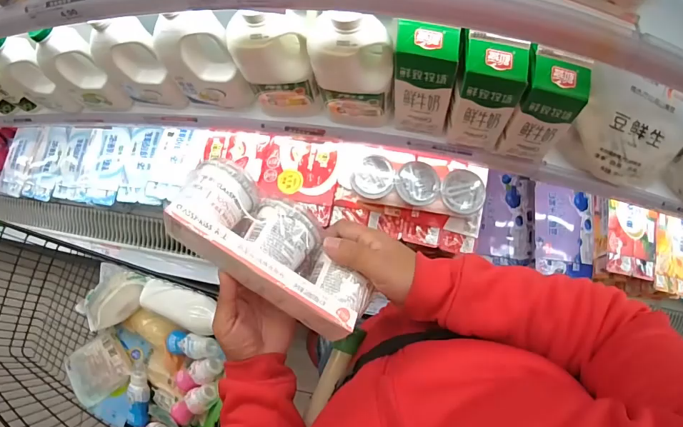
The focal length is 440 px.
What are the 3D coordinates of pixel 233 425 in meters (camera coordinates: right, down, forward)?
(-0.108, 0.220, 0.412)

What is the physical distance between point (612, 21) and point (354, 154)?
1.610 ft

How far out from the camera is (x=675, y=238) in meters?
0.719

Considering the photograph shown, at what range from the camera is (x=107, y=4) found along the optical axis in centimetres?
37.9

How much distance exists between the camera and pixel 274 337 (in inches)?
17.46

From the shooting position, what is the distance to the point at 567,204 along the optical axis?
0.827m

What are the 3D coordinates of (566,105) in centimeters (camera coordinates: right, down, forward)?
(26.8, -13.1, 46.5)

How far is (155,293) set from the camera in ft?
2.690

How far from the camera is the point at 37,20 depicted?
0.401 m

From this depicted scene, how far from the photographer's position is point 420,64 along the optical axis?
48.3 centimetres

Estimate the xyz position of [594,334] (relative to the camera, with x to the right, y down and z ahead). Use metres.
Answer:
(0.228, 0.097, 0.333)

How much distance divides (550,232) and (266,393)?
660 millimetres

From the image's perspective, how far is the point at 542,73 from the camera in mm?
445

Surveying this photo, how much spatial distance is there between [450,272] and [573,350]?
5.42 inches

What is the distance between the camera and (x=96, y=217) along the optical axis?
1062mm
